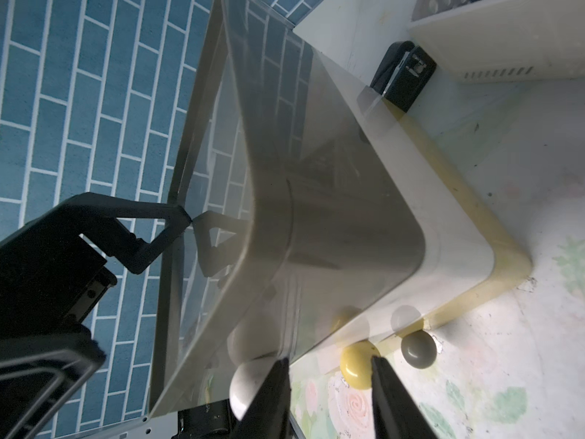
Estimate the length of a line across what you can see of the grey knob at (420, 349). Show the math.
Actual size ≈ 2.8 cm
Endpoints: (404, 358), (434, 342)
Apparent size = √((434 − 404)² + (358 − 342)²) = 34 px
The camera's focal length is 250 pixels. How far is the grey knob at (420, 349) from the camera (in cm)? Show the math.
Distance from the camera = focal length × actual size / apparent size = 250 × 2.8 / 34 = 20.6 cm
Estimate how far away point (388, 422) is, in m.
0.070
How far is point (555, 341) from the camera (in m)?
0.170
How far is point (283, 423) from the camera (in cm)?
8.2
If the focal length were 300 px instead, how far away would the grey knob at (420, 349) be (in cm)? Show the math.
Distance from the camera = focal length × actual size / apparent size = 300 × 2.8 / 34 = 24.7 cm
